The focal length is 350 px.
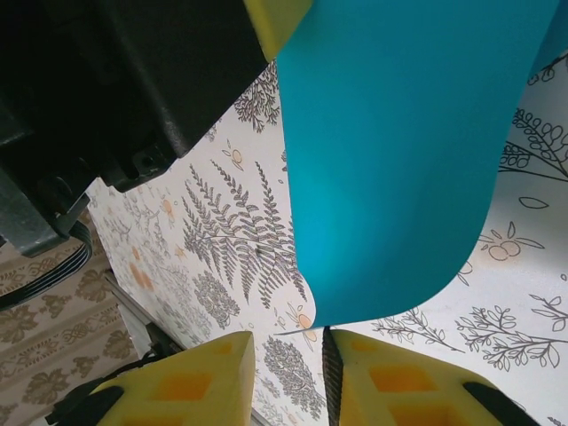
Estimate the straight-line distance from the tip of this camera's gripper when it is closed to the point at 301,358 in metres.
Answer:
0.14

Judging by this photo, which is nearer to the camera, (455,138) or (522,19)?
(522,19)

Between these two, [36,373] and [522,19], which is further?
[36,373]

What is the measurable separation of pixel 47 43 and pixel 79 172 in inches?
1.26

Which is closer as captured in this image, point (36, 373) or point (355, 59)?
point (355, 59)

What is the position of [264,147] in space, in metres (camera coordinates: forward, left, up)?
(0.166, 0.011, 0.031)

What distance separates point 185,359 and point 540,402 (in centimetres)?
11.5

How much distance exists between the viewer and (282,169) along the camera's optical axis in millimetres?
162

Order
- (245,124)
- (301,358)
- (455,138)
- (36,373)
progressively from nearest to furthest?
(455,138) → (245,124) → (301,358) → (36,373)

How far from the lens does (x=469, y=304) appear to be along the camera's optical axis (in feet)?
0.38

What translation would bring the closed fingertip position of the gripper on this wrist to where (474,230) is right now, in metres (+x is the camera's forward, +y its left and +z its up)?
(0.012, -0.056, 0.030)

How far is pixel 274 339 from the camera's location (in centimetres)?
23.3

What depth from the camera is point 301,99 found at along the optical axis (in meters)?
0.14

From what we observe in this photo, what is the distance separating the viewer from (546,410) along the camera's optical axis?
11.1 centimetres

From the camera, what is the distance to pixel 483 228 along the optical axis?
4.09 inches

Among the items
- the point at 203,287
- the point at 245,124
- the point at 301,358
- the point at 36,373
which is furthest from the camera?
the point at 36,373

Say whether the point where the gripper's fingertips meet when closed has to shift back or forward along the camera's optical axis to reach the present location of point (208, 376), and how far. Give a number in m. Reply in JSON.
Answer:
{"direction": "back", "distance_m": 0.025}

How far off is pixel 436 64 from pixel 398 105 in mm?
16

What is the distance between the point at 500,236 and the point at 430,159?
0.100 feet

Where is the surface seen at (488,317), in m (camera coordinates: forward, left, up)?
(0.113, -0.067, -0.035)

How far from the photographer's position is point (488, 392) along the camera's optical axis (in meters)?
0.06

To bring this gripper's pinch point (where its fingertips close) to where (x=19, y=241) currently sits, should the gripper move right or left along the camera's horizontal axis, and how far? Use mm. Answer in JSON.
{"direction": "left", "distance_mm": 58}

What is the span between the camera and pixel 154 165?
10.0 centimetres

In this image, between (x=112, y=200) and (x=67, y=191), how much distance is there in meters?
0.36

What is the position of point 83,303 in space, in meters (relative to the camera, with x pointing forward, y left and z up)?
(0.642, 0.379, -0.169)

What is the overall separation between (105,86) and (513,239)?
0.12 metres

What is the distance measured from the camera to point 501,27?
0.08m
